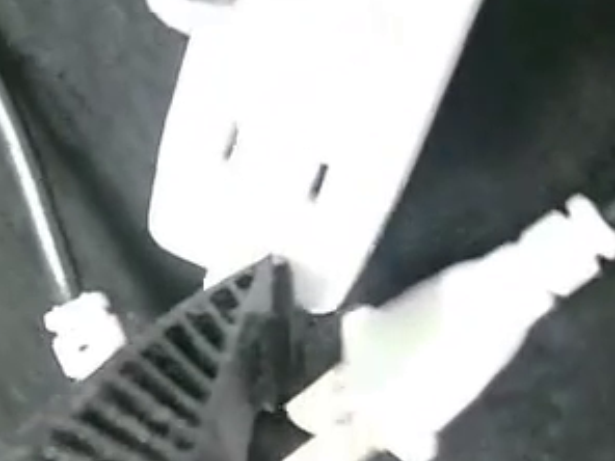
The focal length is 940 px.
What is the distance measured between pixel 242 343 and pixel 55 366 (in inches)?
2.42

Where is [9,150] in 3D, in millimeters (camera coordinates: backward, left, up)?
(-151, 47, 13)

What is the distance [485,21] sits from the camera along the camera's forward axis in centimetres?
11.5

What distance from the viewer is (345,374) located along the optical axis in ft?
0.446

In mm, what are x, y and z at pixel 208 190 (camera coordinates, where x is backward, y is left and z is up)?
(-127, 13, 5)

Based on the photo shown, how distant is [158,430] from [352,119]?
4.4cm

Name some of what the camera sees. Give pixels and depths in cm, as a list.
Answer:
- loose two-prong plug (437,341): 12.4 cm
- white outlet socket (306,86): 11.8 cm

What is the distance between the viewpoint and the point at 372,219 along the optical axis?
121mm

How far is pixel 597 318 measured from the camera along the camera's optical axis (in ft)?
0.405

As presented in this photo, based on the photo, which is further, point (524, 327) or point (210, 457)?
point (524, 327)

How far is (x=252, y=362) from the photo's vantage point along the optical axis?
116mm

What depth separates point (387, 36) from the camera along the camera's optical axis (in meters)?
0.112

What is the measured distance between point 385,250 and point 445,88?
25 mm

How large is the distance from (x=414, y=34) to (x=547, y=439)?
60 mm

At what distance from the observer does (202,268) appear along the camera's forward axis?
0.477ft

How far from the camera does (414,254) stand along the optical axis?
130 mm

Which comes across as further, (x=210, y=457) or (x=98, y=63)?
(x=98, y=63)

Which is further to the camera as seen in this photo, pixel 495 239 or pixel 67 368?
pixel 67 368
